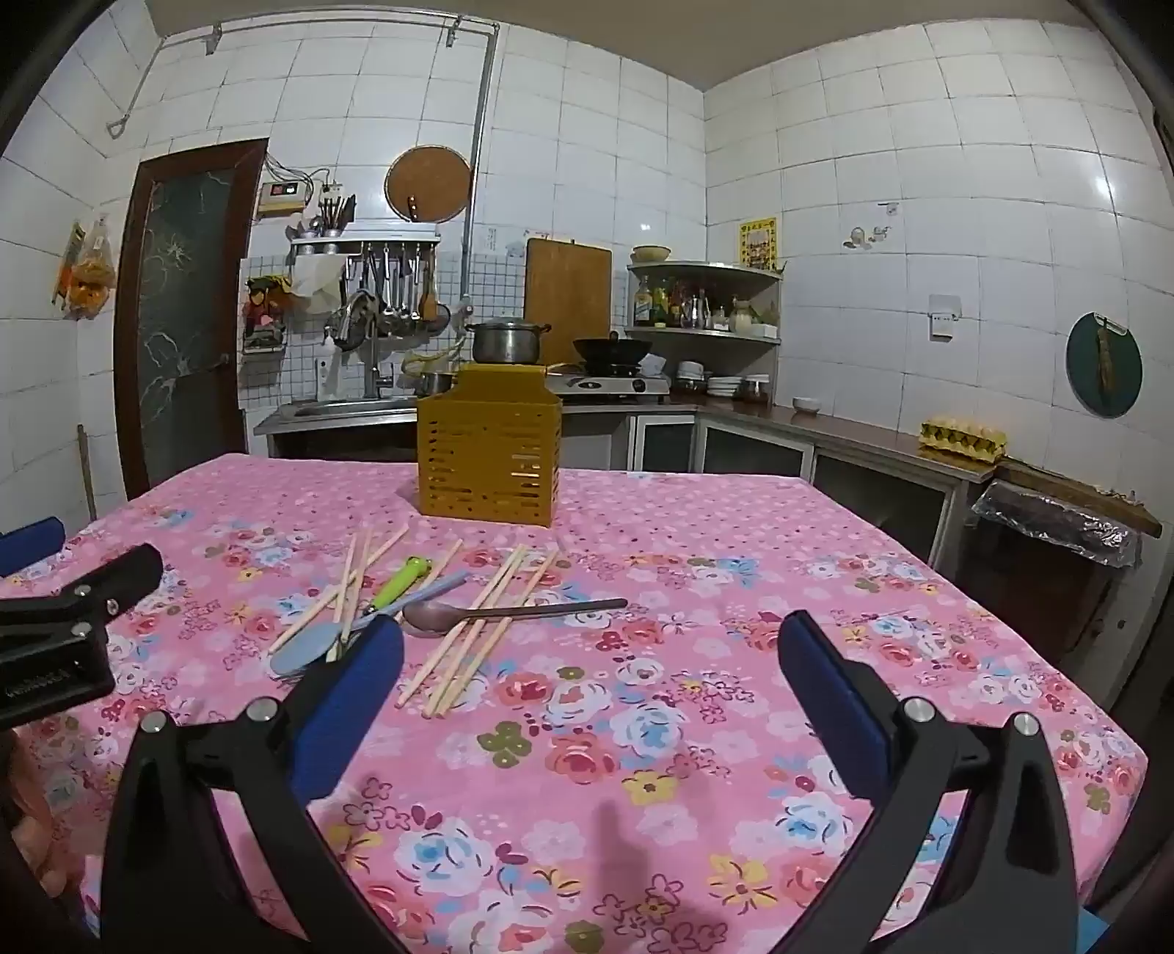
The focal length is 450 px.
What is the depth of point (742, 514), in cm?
54.3
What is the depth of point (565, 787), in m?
0.173
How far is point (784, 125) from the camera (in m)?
1.581
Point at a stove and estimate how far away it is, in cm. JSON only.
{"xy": [617, 389], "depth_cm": 157.9}
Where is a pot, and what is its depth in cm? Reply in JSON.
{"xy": [499, 343], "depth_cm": 147.8}
